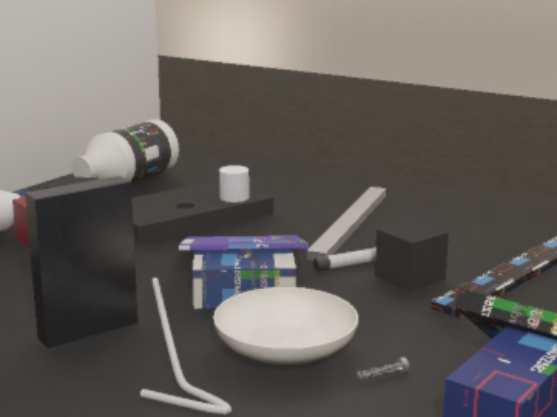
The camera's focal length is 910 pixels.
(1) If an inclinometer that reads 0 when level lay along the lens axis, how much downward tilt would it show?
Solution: 18 deg
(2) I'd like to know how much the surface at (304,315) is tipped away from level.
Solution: 34 deg
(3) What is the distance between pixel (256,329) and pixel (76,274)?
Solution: 148 mm
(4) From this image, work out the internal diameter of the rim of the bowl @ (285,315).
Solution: 107 mm
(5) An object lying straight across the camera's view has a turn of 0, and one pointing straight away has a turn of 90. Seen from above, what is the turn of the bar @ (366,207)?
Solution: 69 deg
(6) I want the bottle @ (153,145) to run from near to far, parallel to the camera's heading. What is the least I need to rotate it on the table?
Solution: 33 deg
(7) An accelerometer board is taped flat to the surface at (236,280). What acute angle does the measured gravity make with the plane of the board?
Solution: 0 deg
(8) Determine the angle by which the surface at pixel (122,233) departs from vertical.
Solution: 0 deg
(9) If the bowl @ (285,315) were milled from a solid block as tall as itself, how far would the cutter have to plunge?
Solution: 23 mm
